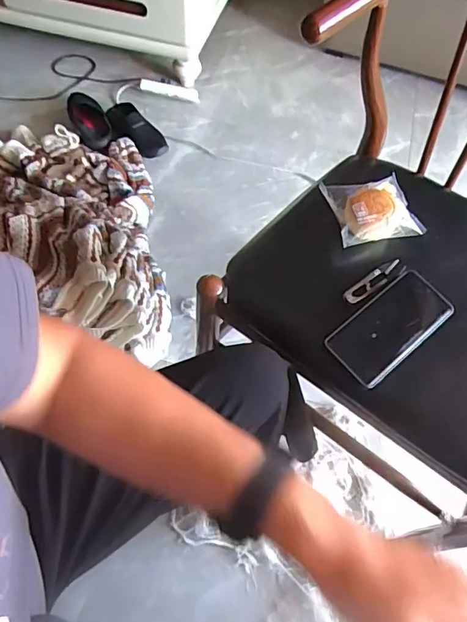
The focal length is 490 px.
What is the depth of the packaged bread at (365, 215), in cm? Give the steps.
Edges: (342, 242), (425, 228)
Actual span parallel to the image plane ~ 11.5 cm
Span in the image = sqrt((425 - 342)**2 + (242 - 228)**2) = 84 px
Distance from the camera = focal length * actual span / span in the image = 490 * 11.5 / 84 = 67.1 cm
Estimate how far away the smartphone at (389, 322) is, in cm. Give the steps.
Edges: (345, 368), (433, 287)
Actual span parallel to the image plane ~ 14.7 cm
Span in the image = sqrt((433 - 345)**2 + (368 - 287)**2) = 120 px
Distance from the camera = focal length * actual span / span in the image = 490 * 14.7 / 120 = 60.0 cm
